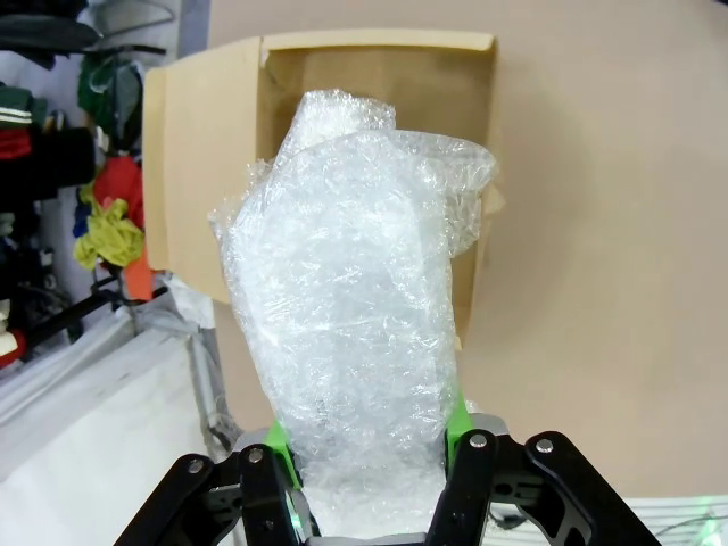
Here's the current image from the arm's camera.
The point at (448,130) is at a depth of 13.8 inches.
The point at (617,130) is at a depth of 12.2 inches.
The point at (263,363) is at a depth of 4.2 inches.
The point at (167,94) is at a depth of 15.0 inches.
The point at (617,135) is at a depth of 12.3 inches.
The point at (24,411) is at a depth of 41.1 inches.
